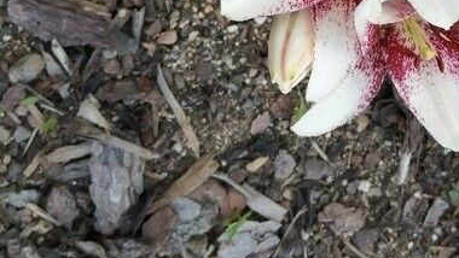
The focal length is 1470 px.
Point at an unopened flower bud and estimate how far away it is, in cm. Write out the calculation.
Pixel: (290, 48)
Edge pixels: (284, 93), (296, 11)
Size in the image = sqrt((296 - 284)^2 + (93 - 11)^2) = 83 px
Actual size ≈ 4.1 cm
Depth = focal length * actual size / size in the image = 1470 * 4.1 / 83 = 72.6 cm
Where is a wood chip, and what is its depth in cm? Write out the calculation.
Pixel: (178, 112)
Edge pixels: (157, 68), (198, 154)
Size in the image = sqrt((198 - 157)^2 + (154 - 68)^2) = 95 px
Actual size ≈ 6.2 cm
Depth = focal length * actual size / size in the image = 1470 * 6.2 / 95 = 95.9 cm
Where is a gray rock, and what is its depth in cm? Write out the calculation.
Pixel: (114, 185)
Edge pixels: (110, 233), (115, 147)
Size in the image = sqrt((115 - 110)^2 + (233 - 147)^2) = 86 px
Actual size ≈ 5.4 cm
Depth = focal length * actual size / size in the image = 1470 * 5.4 / 86 = 92.3 cm
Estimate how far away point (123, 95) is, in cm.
92.5
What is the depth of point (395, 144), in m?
0.990
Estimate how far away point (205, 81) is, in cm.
94.4
